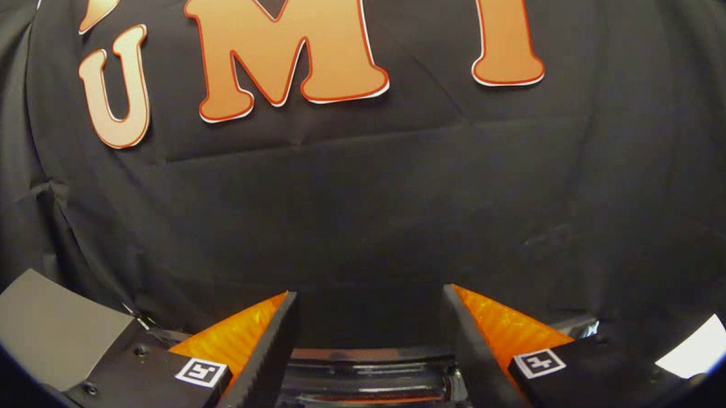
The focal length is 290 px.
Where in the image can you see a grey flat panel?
(50, 329)

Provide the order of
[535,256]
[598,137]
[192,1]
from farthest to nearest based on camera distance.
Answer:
[535,256] → [598,137] → [192,1]

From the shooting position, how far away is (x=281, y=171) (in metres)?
0.574

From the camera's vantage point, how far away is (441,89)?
0.491m

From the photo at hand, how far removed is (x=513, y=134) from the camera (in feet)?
1.720

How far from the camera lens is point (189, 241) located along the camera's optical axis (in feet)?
2.214

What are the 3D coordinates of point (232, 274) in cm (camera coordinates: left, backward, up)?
(34.5, -71.1, -22.6)

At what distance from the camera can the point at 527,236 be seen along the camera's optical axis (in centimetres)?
63.1

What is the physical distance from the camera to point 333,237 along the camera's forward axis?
0.639 metres

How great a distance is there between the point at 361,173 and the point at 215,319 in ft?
2.485

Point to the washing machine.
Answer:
[374, 392]

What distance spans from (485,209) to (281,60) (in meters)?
0.547

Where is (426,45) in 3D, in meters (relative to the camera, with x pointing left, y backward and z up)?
(-0.117, -0.452, 0.329)

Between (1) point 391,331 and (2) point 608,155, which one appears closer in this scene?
(2) point 608,155

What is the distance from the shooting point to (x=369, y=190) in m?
0.587

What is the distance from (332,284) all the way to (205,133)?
49.8 centimetres

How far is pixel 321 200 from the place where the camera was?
1.970ft

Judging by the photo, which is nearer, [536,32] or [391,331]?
[536,32]

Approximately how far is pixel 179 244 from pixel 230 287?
0.195m
